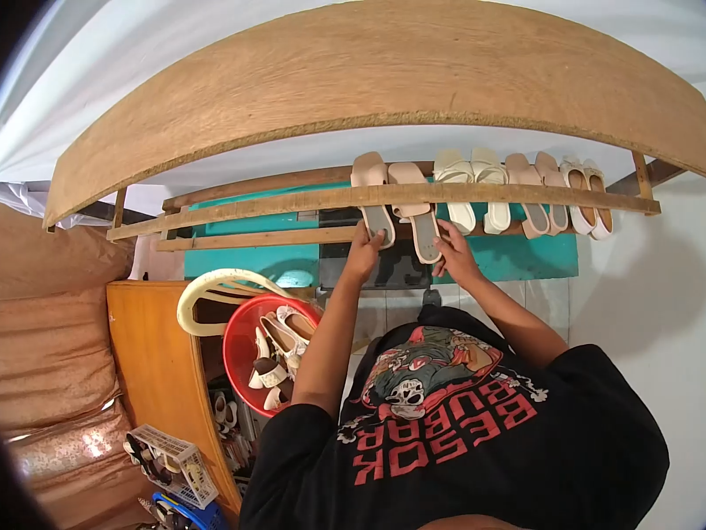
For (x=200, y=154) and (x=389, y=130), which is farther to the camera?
(x=389, y=130)

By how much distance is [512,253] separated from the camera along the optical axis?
0.763 m

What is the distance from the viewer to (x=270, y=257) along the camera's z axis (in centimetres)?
90.1

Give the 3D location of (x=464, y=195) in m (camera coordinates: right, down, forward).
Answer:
(0.180, -0.113, 0.404)

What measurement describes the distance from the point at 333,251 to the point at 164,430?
117.3 cm

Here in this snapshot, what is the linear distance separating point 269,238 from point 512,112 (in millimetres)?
660

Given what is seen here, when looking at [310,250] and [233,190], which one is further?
[310,250]

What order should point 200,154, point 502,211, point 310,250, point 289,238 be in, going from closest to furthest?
point 200,154 < point 502,211 < point 289,238 < point 310,250

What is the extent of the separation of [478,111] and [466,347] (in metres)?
0.296

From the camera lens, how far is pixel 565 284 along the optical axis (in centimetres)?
121.2

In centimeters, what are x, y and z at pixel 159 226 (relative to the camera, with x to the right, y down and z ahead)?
(-46.6, -8.7, 52.2)

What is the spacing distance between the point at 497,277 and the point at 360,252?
1.730 ft

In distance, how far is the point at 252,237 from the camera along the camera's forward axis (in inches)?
28.97

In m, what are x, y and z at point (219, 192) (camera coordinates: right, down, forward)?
(-0.435, -0.229, 0.781)

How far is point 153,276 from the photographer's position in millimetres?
1841

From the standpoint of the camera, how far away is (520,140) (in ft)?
1.961

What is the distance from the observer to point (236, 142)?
0.227 meters

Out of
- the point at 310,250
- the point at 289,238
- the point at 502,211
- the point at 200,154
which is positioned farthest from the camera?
the point at 310,250

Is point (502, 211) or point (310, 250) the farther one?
point (310, 250)

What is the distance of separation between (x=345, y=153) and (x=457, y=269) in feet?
1.576

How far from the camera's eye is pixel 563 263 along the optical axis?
0.714m

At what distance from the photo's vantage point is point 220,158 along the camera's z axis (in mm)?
796

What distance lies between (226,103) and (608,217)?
2.876ft
